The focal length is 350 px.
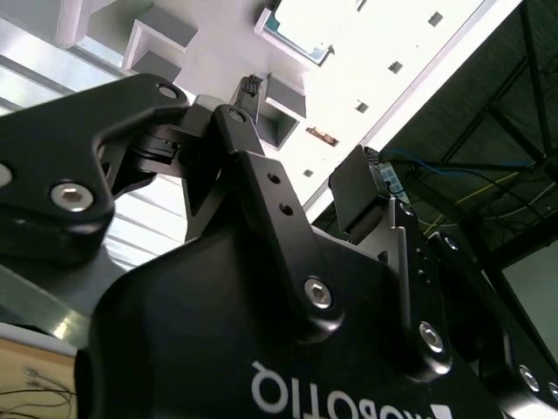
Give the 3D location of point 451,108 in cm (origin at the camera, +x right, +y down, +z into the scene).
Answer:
(56.6, -32.4, 111.6)

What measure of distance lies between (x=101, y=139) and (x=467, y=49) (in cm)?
27.4

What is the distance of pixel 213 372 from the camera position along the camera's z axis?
56 mm

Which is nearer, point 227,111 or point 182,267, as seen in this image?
point 182,267

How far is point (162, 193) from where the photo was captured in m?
0.354

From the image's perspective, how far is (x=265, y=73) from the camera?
269mm

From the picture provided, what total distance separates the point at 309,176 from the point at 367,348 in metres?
0.271

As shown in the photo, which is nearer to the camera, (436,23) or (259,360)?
(259,360)

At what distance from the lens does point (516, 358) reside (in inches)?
3.55

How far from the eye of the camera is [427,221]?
1435 mm

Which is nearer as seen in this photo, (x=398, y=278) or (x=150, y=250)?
(x=398, y=278)

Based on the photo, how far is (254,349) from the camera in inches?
2.46

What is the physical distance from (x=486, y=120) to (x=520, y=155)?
0.713 ft

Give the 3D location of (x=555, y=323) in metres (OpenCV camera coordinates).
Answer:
(0.836, 0.345, 1.024)

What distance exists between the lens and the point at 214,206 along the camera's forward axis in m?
0.104

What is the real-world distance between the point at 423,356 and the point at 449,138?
4.179 feet

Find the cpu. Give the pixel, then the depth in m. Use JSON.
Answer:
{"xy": [299, 25], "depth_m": 0.233}

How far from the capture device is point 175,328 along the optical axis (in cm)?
5.8
